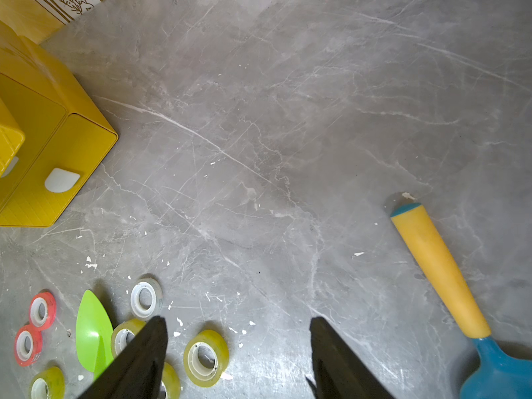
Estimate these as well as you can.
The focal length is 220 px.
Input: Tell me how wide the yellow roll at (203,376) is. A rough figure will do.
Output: about 0.05 m
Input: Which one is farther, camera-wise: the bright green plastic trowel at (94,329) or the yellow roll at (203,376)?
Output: the bright green plastic trowel
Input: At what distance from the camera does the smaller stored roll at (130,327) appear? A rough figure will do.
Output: about 0.28 m
